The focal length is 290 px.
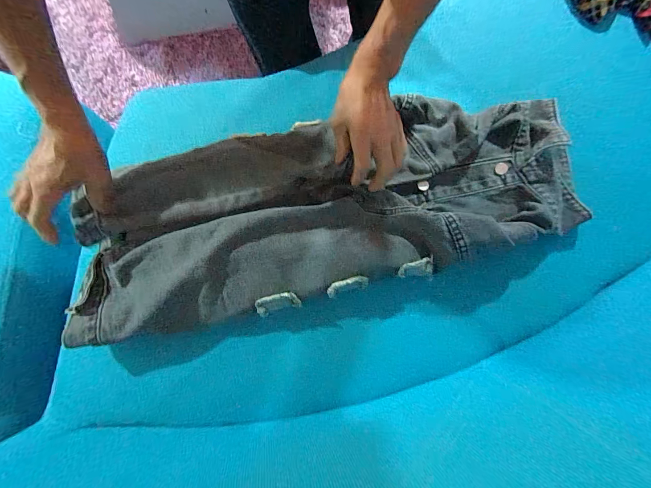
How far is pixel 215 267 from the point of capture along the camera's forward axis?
36.8cm

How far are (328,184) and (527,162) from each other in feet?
0.945

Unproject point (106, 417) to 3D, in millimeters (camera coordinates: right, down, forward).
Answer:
(-315, 250, 424)

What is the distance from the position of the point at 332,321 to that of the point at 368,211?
16.1 centimetres

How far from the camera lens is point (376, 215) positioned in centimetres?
39.9

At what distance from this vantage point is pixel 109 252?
39.0cm

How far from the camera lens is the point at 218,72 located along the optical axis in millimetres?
1004

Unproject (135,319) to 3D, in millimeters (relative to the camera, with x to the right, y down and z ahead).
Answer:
(-237, 95, 367)

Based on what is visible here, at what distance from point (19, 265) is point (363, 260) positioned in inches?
21.86

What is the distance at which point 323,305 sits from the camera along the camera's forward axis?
39.8cm

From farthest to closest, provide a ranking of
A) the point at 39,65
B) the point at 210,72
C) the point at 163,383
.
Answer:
the point at 210,72 > the point at 163,383 > the point at 39,65

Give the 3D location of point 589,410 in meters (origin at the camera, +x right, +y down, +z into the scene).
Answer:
(0.317, 0.200, 0.353)

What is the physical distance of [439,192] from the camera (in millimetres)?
433

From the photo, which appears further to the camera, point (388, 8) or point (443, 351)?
point (443, 351)

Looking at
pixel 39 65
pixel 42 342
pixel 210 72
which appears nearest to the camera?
pixel 39 65

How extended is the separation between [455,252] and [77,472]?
1.893 feet

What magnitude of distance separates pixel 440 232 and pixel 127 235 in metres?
0.416

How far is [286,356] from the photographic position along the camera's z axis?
1.366ft

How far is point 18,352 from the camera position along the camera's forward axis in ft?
1.540

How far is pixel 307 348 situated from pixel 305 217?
189mm

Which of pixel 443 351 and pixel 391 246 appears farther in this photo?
pixel 443 351

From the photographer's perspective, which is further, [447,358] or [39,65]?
[447,358]

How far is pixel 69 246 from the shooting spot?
21.91 inches
